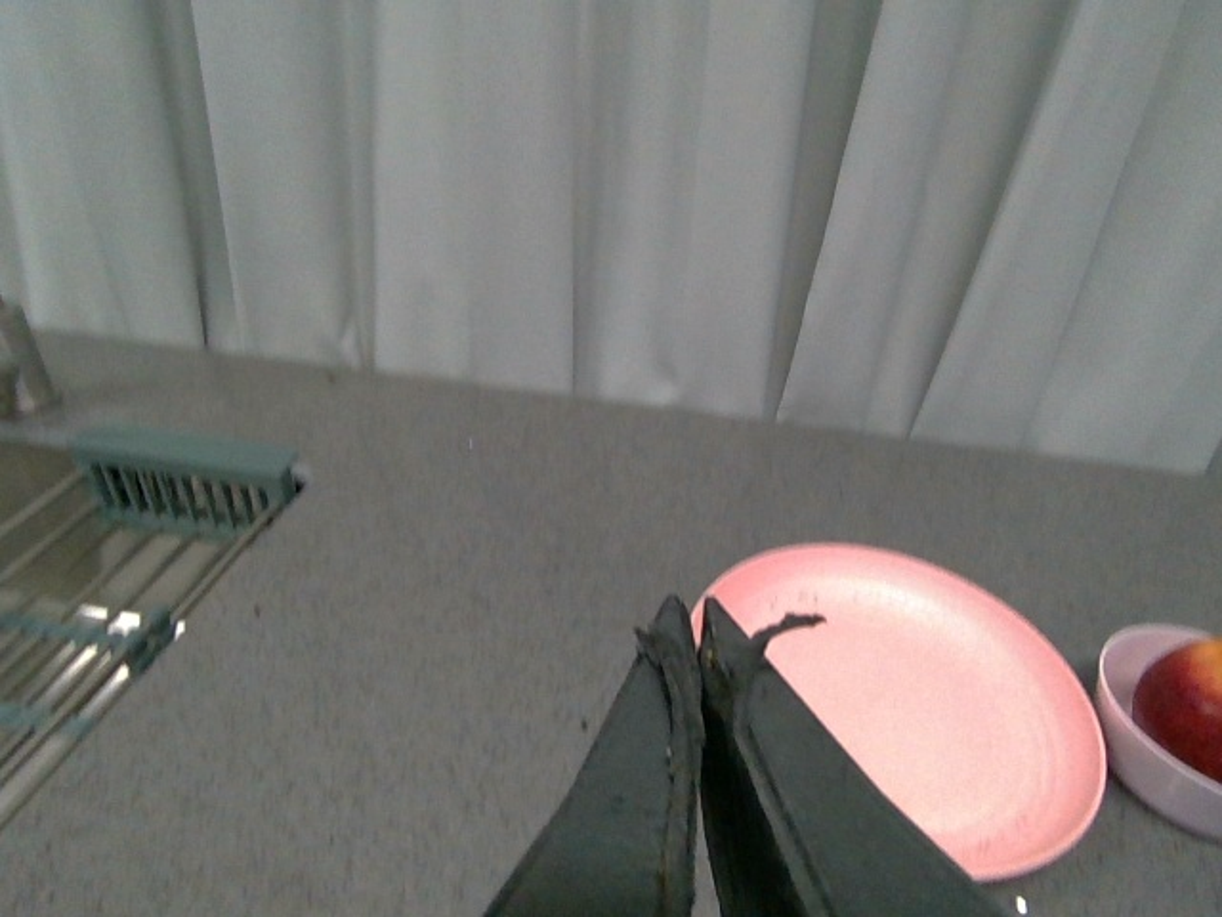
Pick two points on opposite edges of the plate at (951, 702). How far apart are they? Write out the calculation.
Physical size ≈ 22.8 cm
Edge pixels: (770, 550), (1089, 825)
Size in the image = √((1089 − 770)² + (825 − 550)²) = 421 px
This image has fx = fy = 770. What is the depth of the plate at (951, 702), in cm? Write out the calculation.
Distance = focal length × physical size ÷ size in the image = 770 × 22.8 ÷ 421 = 41.7 cm
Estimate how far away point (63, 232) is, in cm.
77.9
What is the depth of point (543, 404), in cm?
74.8
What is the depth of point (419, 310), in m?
0.750
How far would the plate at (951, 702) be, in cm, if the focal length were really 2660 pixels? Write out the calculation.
Distance = focal length × physical size ÷ size in the image = 2660 × 22.8 ÷ 421 = 144.1 cm
